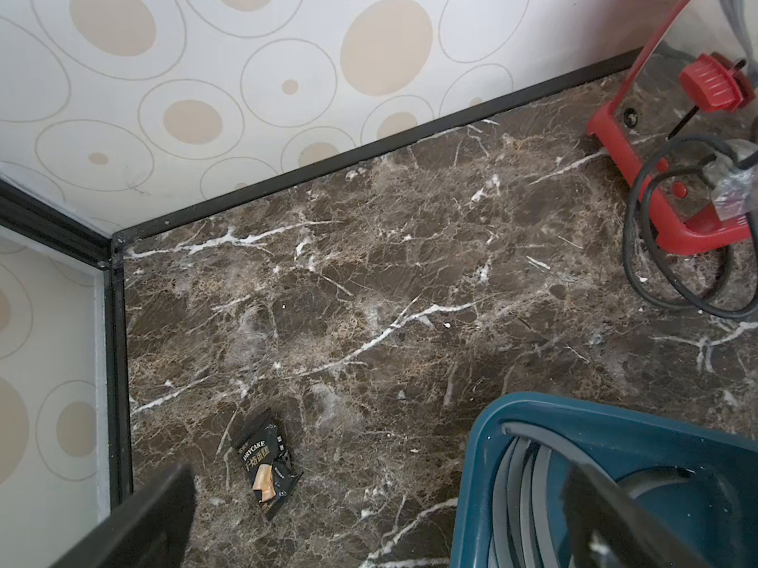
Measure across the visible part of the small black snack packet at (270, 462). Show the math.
Real size ≈ 4.3 cm
Edge pixels: (247, 474), (290, 454)
Apparent size = √((290 − 247)² + (474 − 454)²) = 47 px
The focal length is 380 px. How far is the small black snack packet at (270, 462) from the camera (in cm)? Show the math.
Depth = focal length × real size ÷ apparent size = 380 × 4.3 ÷ 47 = 34.8 cm
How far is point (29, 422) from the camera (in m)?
0.378
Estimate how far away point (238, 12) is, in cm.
33.2
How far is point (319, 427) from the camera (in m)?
0.381
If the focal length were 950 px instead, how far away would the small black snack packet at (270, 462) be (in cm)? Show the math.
Depth = focal length × real size ÷ apparent size = 950 × 4.3 ÷ 47 = 86.9 cm
